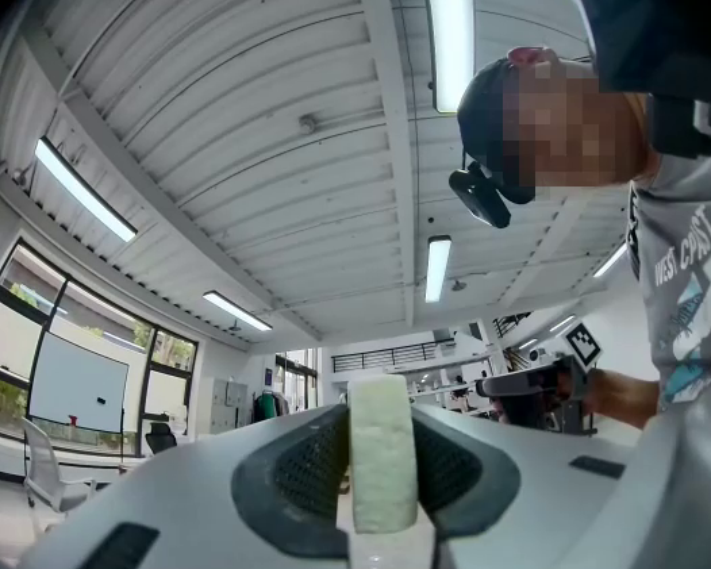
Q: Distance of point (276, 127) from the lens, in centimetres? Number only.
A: 119.4
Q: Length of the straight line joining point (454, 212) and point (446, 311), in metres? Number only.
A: 2.475
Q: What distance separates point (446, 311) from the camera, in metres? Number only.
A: 3.825
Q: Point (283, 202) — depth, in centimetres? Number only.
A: 169.2
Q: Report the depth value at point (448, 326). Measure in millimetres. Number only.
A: 3701
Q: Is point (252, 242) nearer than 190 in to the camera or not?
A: Yes
